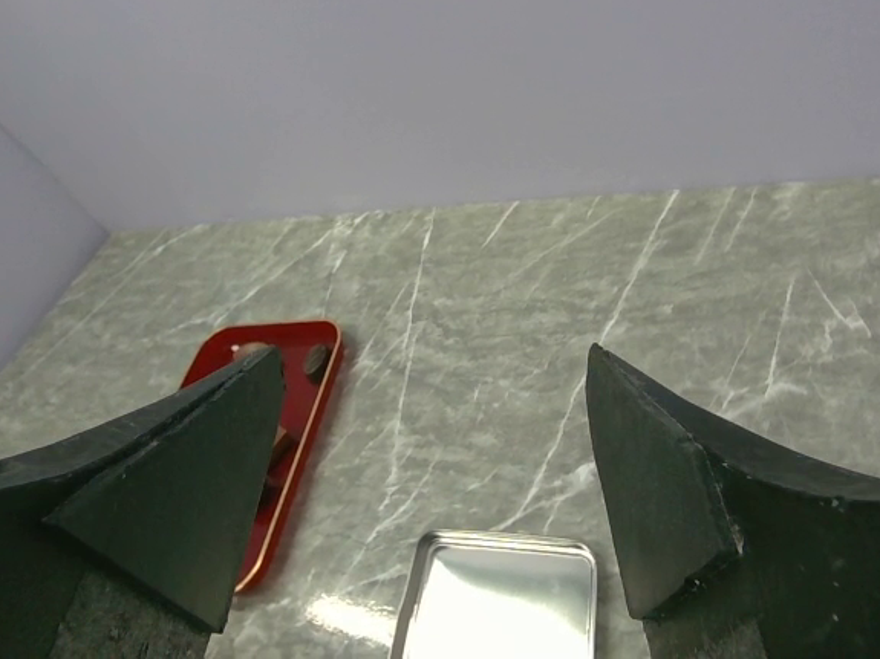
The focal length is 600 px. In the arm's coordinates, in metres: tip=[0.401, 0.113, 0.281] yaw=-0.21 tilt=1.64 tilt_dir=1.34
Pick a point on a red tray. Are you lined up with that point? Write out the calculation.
Red tray: pixel (306, 398)
Where the gripper would land if it went straight down: (620, 637)
Gap right in the picture ≈ -0.237 m
Gap up in the picture ≈ 0.204 m
Picture right, in the arm's axes = (cos(yaw), sin(yaw)) = (cos(-0.21), sin(-0.21)) = (0.978, -0.208)
Picture up, in the arm's axes = (-sin(yaw), cos(yaw)) = (0.208, 0.978)
Move = gap right × picture right + gap up × picture up = -0.237 × (0.978, -0.208) + 0.204 × (0.208, 0.978) = (-0.189, 0.249) m
Target = tip + move = (0.401, 0.113) + (-0.189, 0.249) = (0.212, 0.362) m
Length of the move = √((-0.189)² + 0.249²) = 0.313 m
Lined up (within 0.02 m)? 0.313 ≥ 0.02, so no
